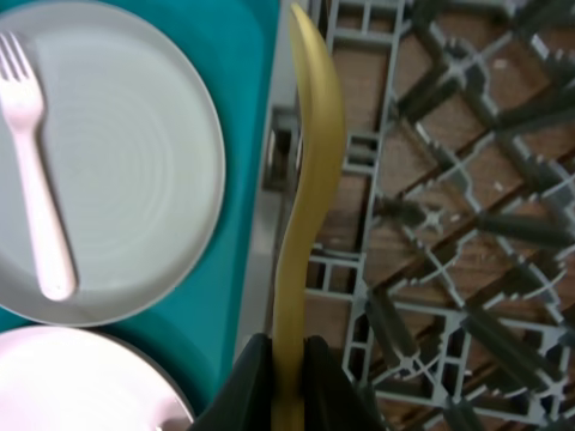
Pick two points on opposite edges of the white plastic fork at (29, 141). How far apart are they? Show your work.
Real size ≈ 16.1 cm
Edge pixels: (5, 34), (64, 298)
Size in pixels = √((64 − 5)² + (298 − 34)²) = 271 px
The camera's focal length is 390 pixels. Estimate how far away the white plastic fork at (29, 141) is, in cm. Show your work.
Depth = focal length × real size ÷ size in pixels = 390 × 16.1 ÷ 271 = 23.2 cm
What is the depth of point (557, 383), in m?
0.205
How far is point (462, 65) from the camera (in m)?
0.200
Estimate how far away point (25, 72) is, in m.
0.233
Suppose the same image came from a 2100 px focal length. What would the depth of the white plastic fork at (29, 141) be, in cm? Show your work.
Depth = focal length × real size ÷ size in pixels = 2100 × 16.1 ÷ 271 = 124.8 cm
